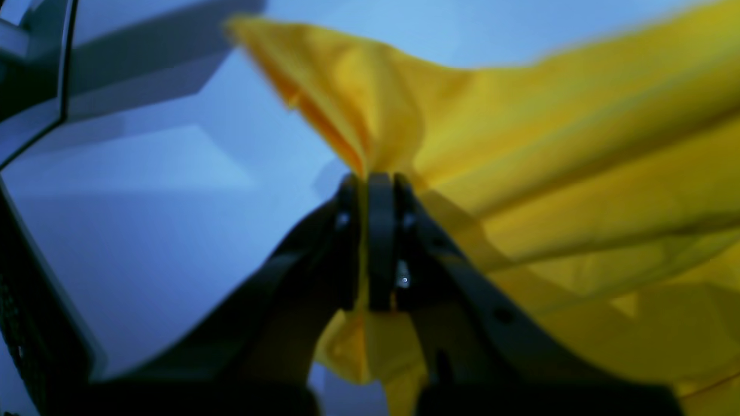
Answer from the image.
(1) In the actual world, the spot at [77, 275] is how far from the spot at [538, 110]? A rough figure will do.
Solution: 48 centimeters.
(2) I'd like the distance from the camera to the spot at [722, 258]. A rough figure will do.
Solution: 13 centimeters.
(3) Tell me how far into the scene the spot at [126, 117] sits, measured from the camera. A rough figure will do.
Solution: 35 centimeters.
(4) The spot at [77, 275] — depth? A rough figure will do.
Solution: 36 centimeters.
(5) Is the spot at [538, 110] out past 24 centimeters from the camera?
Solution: No.
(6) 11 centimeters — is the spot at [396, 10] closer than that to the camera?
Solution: No.
